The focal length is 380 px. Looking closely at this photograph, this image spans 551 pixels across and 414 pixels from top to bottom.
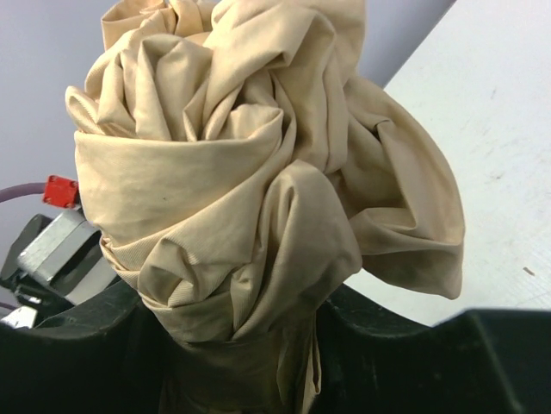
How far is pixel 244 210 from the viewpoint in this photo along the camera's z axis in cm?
7.0

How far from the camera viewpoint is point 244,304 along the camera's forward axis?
0.243 feet

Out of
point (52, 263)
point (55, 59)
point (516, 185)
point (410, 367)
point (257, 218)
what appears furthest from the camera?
point (55, 59)

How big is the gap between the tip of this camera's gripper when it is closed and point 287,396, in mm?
65

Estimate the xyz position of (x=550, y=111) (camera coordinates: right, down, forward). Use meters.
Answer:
(0.333, -0.116, 0.482)

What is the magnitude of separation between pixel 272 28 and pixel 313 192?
0.105 feet

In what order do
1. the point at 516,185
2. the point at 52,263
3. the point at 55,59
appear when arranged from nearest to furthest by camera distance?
the point at 52,263, the point at 516,185, the point at 55,59

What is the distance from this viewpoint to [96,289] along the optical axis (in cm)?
28.5

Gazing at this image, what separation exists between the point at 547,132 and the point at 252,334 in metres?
0.528

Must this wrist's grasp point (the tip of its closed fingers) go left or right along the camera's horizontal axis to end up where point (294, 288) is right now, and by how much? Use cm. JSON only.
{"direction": "right", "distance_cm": 2.0}

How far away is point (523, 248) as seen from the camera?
1.439ft

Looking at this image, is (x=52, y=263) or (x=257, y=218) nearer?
(x=257, y=218)

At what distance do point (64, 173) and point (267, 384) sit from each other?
64.7cm

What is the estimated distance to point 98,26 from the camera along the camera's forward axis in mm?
527

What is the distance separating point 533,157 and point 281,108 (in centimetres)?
50.4

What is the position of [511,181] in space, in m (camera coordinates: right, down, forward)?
(0.286, -0.031, 0.479)

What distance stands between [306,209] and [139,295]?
0.047 meters

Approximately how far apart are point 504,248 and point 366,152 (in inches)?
17.40

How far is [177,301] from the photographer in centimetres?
7.5

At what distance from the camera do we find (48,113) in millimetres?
559

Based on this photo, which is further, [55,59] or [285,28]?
[55,59]

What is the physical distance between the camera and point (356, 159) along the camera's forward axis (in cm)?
8.8

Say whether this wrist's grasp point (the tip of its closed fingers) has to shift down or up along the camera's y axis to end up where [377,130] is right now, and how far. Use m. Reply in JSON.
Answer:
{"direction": "up", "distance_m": 0.036}

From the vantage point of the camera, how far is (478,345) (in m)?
0.038

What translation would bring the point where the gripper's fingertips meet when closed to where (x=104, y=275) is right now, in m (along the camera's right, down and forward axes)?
(-0.120, 0.037, 0.138)

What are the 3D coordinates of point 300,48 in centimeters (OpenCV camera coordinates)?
(0.5, -3.2, 7.5)

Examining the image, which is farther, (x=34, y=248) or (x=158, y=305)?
(x=34, y=248)
